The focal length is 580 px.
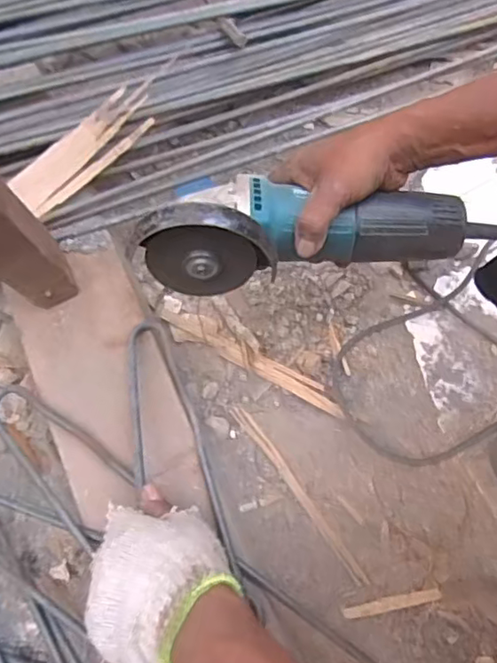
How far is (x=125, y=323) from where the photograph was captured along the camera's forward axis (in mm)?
601

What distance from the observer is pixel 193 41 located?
66.6cm

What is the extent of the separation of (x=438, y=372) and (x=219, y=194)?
0.991 ft

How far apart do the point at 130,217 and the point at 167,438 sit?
0.237m

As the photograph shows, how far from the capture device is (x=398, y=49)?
64.9 cm

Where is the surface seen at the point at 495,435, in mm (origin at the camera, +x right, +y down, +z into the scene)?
(256, 104, 563)

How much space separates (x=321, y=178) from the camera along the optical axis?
0.444 meters

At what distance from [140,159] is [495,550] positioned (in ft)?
1.794

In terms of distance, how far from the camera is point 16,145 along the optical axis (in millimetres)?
645

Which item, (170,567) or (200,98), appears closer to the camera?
(170,567)

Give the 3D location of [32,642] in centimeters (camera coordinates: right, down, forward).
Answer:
(-18.1, 27.3, 56.9)

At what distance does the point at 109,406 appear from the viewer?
1.880ft

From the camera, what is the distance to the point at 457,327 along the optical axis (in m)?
0.611

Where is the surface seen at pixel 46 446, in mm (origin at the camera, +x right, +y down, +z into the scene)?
(-187, 110, 620)

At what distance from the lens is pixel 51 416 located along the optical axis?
570 millimetres

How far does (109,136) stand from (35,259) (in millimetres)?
171

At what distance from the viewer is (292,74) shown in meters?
0.660

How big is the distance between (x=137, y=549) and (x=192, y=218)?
23.6 cm

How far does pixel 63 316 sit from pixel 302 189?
282mm
